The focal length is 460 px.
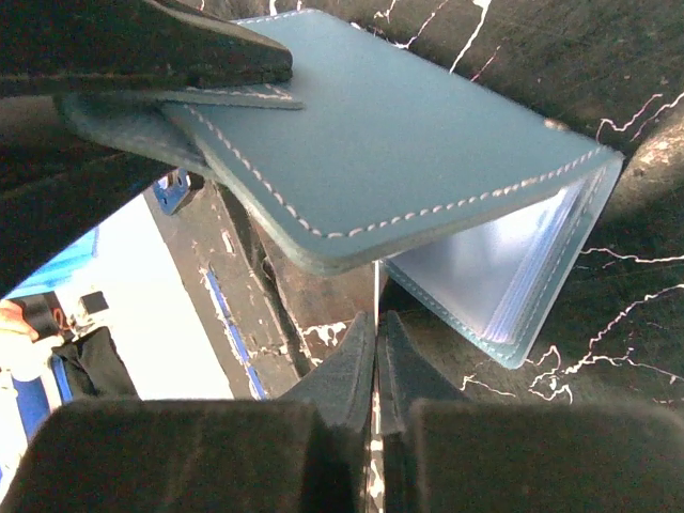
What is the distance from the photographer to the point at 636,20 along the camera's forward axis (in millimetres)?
92

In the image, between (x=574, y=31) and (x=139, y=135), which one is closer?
(x=139, y=135)

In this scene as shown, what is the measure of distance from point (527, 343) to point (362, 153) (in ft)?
0.287

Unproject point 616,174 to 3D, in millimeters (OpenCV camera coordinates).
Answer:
(64, -19, 103)

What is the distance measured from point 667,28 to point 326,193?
7.8cm

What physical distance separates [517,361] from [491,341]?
1.1cm

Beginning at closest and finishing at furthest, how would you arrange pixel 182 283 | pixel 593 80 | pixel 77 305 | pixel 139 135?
pixel 139 135 < pixel 593 80 < pixel 182 283 < pixel 77 305

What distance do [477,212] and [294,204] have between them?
0.030 m

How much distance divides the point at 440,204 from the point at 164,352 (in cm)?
50.7

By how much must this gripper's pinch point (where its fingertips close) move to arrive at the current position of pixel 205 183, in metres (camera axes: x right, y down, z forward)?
(-0.095, -0.066, 0.147)

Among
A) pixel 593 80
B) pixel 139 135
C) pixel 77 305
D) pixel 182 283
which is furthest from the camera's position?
pixel 77 305

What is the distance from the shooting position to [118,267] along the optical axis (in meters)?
0.558

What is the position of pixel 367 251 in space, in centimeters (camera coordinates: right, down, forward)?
(0.4, -0.1, 6.8)

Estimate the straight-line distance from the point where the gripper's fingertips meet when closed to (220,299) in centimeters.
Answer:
20.8

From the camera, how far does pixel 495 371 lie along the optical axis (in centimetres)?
15.5

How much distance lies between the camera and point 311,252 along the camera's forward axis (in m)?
0.067

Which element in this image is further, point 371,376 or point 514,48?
point 514,48

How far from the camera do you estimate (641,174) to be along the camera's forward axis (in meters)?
0.100

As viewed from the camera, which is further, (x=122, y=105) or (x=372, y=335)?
(x=372, y=335)

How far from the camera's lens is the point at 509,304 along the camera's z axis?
0.135 m

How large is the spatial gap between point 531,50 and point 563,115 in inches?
0.71

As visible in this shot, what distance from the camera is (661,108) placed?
9.3 centimetres

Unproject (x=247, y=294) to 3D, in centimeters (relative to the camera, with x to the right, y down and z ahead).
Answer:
(-6.0, 2.4, 30.3)

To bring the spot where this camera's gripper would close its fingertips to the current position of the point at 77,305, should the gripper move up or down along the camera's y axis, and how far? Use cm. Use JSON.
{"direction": "down", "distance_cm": 5.3}

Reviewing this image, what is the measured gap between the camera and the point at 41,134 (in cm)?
7.7

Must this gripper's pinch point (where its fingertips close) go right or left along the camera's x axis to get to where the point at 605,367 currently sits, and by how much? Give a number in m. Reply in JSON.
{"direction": "right", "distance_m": 0.062}

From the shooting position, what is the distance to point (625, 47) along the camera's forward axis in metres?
0.095
